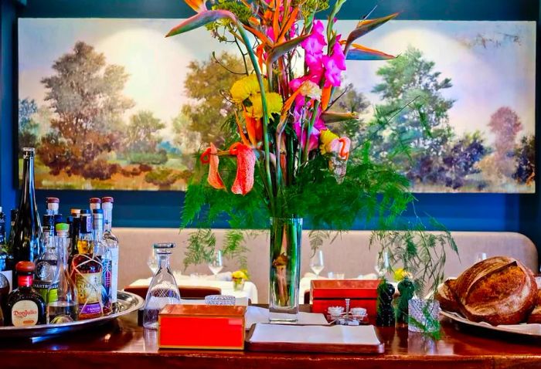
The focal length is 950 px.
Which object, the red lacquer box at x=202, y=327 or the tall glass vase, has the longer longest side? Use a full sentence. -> Measured along its longest side, the larger of the red lacquer box at x=202, y=327 and the tall glass vase is the tall glass vase.
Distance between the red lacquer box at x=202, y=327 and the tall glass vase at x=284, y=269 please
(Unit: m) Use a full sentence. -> The tall glass vase at x=284, y=269 lies at a distance from the red lacquer box at x=202, y=327 of about 0.32 meters.
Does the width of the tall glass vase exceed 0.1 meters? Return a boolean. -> False
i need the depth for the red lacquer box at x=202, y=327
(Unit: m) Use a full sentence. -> Looking through the camera, the red lacquer box at x=202, y=327 is about 2.38 meters away.
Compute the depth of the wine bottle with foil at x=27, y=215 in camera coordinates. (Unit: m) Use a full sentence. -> From the lens, the wine bottle with foil at x=27, y=215 is about 2.93 meters away.
